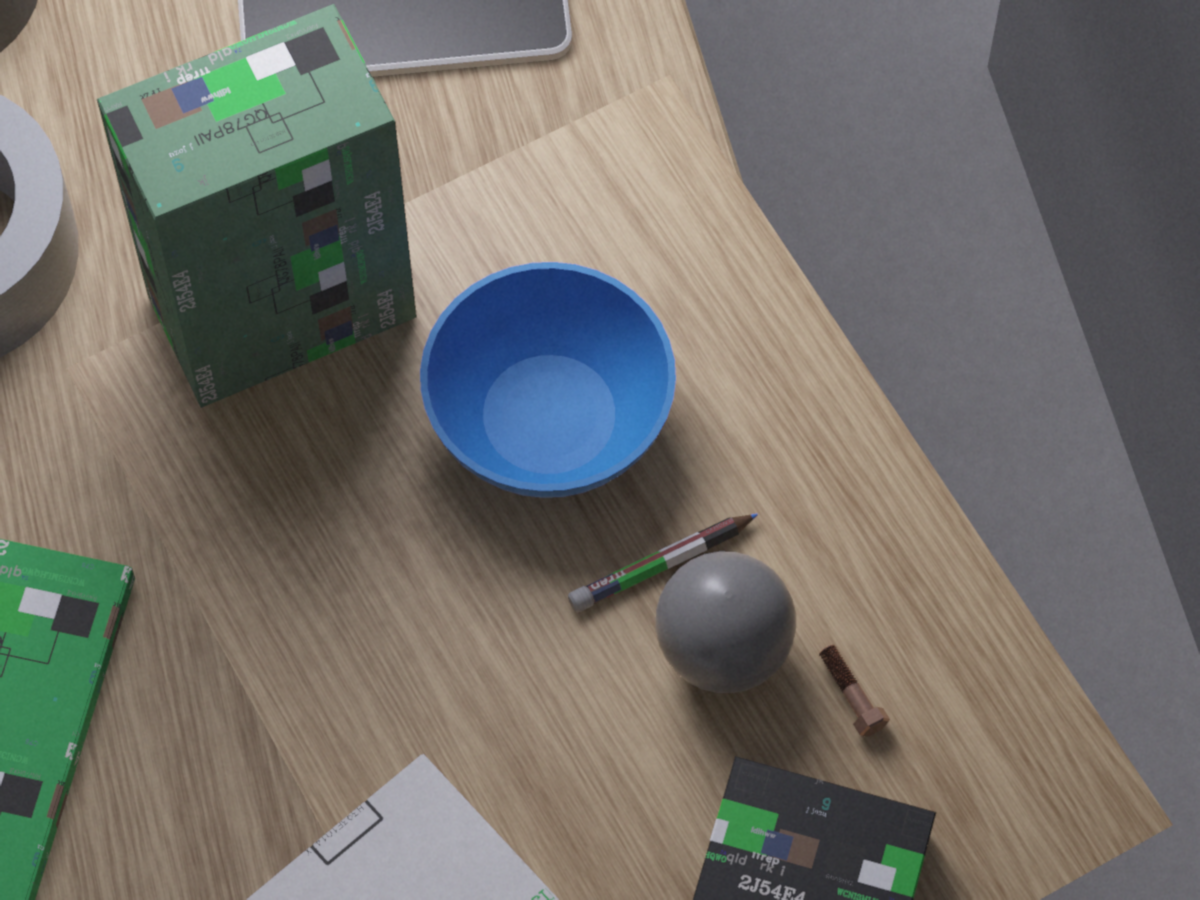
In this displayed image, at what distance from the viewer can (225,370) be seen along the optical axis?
4.636ft

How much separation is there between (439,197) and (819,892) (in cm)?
36.1

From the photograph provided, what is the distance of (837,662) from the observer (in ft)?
4.503

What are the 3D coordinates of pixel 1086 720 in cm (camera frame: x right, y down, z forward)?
(19.7, 11.0, 137.2)

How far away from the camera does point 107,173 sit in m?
1.482

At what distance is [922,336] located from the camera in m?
2.346

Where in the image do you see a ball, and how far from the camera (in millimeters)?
(725,622), 1331 millimeters

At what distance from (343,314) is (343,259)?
4.5 centimetres

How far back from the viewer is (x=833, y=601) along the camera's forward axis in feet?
4.574

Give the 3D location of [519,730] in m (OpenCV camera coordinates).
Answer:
(-0.033, 0.113, 1.370)

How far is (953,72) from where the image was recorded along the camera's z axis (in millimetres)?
2437

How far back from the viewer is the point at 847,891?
4.303 ft

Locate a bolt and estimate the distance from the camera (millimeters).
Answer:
[854, 694], 1366 millimeters

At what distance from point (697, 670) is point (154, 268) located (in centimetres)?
27.3

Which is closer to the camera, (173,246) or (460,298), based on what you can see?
(173,246)

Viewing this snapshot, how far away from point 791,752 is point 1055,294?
41.25 inches

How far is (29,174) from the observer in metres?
1.427

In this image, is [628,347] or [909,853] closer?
[909,853]
